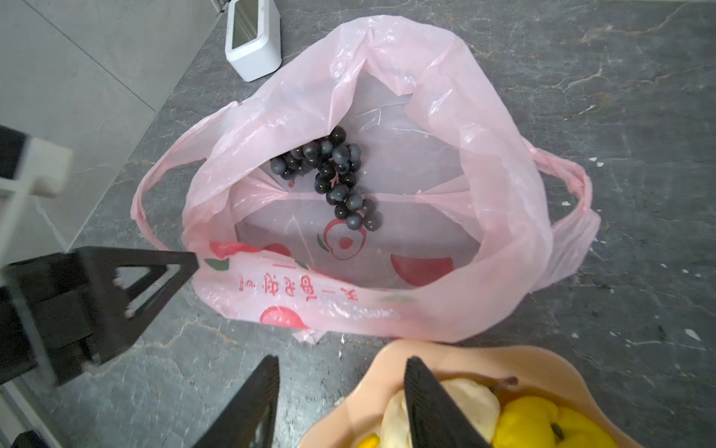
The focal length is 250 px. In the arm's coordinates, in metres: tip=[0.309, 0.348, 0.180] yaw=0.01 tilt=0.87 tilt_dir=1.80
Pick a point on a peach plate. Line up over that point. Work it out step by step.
Peach plate: pixel (548, 377)
Going straight down, the gripper lands at: (383, 344)
Error right in the picture ~ 0.112 m
Error up in the picture ~ -0.015 m
Picture right, in the arm's axes = (cos(yaw), sin(yaw)) = (cos(0.01), sin(0.01)) = (1.000, 0.010)
Picture up, in the arm's axes = (-sin(yaw), cos(yaw)) = (-0.010, 1.000)
Move = error right * picture right + error up * picture up = 0.112 * (1.000, 0.010) + (-0.015) * (-0.010, 1.000) = (0.112, -0.014) m
Target = tip + move = (0.309, 0.348) + (0.112, -0.014) = (0.421, 0.334) m
Distance to move = sqrt(0.112**2 + (-0.014)**2) = 0.113 m
Lined up before moving (within 0.02 m)? 0.113 >= 0.02, so no
